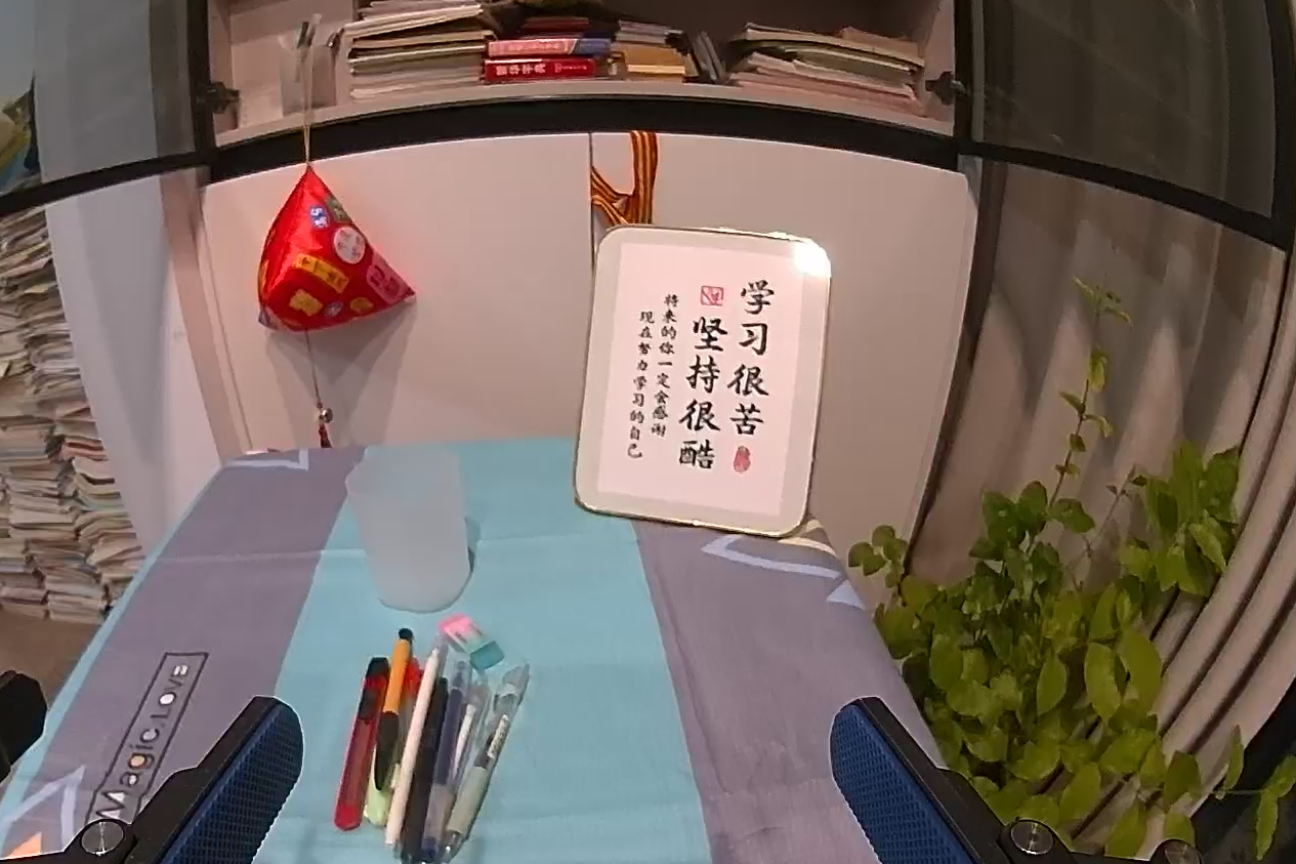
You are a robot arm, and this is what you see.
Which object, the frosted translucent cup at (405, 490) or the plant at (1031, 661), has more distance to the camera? The plant.
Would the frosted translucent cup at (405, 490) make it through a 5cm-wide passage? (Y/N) N.
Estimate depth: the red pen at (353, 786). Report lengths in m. ~0.302m.
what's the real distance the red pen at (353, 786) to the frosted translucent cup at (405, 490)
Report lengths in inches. ~7.6in.
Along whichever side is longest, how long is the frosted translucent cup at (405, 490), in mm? ~113mm.
